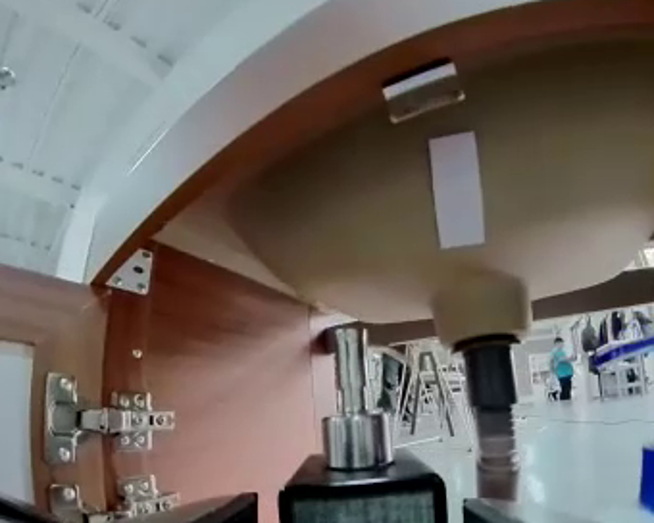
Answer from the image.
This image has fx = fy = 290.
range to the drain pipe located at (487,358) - 171 mm.
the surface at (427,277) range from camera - 188 mm.
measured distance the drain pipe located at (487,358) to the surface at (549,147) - 133 mm.
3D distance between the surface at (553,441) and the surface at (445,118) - 1765 mm.
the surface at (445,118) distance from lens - 144 mm.
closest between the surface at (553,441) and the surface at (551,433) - The surface at (553,441).
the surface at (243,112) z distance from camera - 117 mm.
